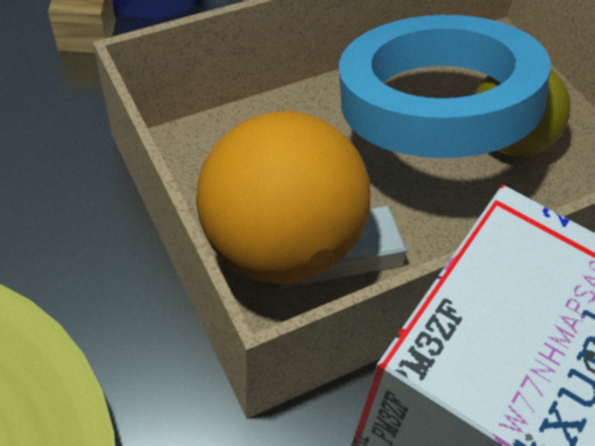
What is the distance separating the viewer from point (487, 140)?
37.5cm

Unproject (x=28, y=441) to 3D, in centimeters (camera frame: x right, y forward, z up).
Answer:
(-12.3, 34.6, -10.0)

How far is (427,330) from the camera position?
0.178 m

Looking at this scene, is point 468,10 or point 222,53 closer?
point 222,53

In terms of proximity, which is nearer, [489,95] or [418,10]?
[489,95]

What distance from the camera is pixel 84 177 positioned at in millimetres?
447

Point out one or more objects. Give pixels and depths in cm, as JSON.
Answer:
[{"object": "block", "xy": [81, 23], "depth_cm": 48.9}]

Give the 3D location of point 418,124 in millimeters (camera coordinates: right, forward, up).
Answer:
(59, 370, 48)

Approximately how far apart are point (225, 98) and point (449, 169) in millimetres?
147

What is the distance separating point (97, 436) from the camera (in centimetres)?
33.6

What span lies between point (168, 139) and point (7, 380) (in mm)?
173

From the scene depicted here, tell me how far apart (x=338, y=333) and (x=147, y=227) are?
0.479 ft

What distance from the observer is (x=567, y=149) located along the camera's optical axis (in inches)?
18.82

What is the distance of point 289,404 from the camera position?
0.372 meters

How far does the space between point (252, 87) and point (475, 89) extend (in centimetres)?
14.9

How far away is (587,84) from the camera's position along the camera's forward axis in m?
0.500

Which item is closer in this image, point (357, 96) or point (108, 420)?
point (108, 420)

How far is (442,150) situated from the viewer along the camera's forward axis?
1.235 feet
